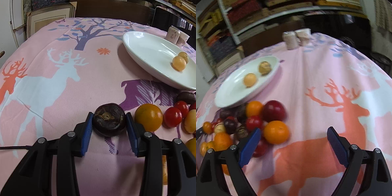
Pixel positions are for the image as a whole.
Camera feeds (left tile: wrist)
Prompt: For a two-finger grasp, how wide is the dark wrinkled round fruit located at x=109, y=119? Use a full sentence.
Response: The dark wrinkled round fruit located at x=109, y=119 is roughly 3.9 cm across.

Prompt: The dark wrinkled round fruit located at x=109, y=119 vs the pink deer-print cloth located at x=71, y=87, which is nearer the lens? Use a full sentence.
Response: Comparing how far the dark wrinkled round fruit located at x=109, y=119 and the pink deer-print cloth located at x=71, y=87 are from the camera, the nearer is the dark wrinkled round fruit.

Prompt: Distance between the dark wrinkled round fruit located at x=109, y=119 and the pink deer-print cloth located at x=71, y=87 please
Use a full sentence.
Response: The pink deer-print cloth located at x=71, y=87 lies at a distance from the dark wrinkled round fruit located at x=109, y=119 of about 8.3 cm.

